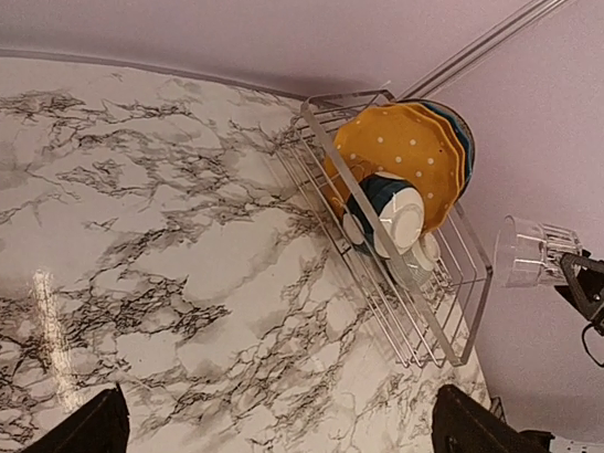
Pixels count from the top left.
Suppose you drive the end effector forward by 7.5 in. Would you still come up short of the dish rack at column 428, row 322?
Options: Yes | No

Yes

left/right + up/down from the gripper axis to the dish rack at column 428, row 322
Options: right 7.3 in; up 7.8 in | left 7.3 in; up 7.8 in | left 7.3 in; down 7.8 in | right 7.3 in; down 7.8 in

right 7.3 in; down 7.8 in

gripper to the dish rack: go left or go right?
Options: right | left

right

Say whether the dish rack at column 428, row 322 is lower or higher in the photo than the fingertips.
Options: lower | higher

higher

